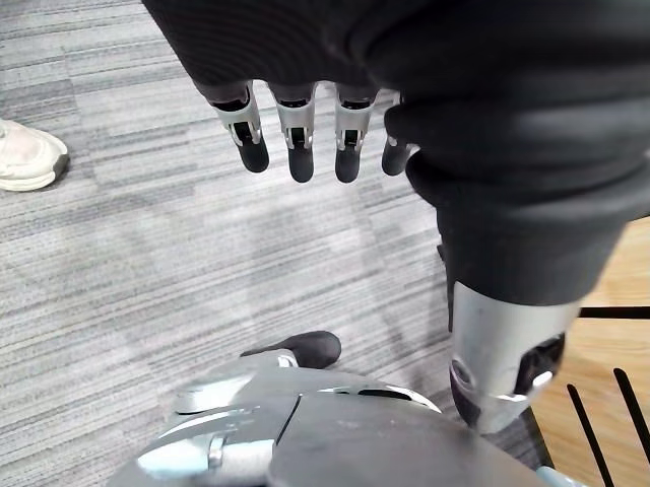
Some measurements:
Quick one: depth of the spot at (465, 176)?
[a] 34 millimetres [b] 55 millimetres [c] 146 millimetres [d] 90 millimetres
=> b
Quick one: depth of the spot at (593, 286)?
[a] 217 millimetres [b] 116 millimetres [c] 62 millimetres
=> c
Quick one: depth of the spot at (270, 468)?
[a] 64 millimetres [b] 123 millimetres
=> b
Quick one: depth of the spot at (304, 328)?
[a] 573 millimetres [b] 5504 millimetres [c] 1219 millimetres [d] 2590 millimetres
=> a
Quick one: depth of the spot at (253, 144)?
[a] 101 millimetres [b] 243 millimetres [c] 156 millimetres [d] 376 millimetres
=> c
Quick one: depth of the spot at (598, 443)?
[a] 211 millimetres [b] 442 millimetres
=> b
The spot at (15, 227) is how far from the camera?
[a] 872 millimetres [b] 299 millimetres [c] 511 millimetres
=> c
